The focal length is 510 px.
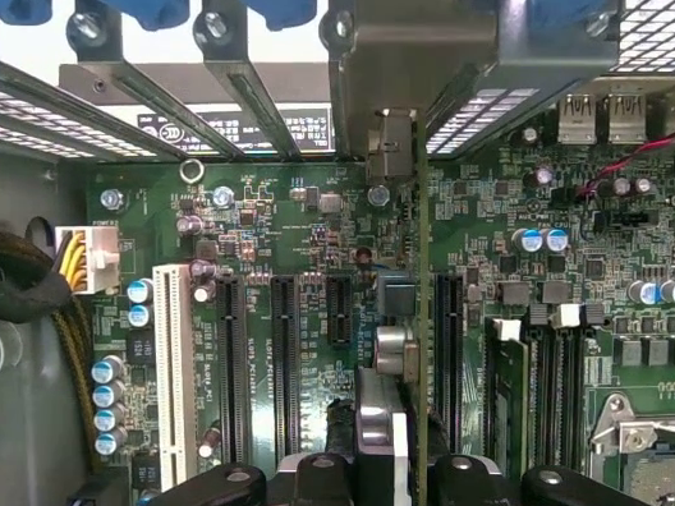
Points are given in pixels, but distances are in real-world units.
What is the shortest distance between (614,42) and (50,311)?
0.152 m

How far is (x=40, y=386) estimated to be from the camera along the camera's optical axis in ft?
0.565

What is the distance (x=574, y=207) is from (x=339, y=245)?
0.296ft

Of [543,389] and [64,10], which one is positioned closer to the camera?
[64,10]

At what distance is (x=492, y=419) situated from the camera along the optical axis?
191 millimetres

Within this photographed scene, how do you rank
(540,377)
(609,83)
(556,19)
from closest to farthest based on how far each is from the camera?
1. (556,19)
2. (609,83)
3. (540,377)

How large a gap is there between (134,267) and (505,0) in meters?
0.159

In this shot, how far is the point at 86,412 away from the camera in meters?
0.192

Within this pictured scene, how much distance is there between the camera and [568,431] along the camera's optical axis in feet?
0.619

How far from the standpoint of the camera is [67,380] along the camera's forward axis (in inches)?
7.37

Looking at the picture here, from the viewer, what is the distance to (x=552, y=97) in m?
0.104

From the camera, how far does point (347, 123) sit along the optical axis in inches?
5.32

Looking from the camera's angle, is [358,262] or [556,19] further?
[358,262]

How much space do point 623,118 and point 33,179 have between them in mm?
203

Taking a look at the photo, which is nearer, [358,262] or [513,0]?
[513,0]

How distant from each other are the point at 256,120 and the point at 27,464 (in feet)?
0.443

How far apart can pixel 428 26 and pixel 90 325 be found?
0.167m

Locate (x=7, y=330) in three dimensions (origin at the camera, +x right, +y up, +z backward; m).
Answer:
(-0.097, -0.023, -0.149)

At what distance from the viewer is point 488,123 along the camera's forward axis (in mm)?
126

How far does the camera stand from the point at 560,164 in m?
0.187

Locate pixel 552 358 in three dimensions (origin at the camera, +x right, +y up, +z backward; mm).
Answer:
(82, -40, -188)

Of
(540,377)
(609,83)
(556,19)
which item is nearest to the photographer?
(556,19)

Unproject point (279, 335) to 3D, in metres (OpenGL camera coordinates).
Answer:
(-0.022, -0.031, -0.190)
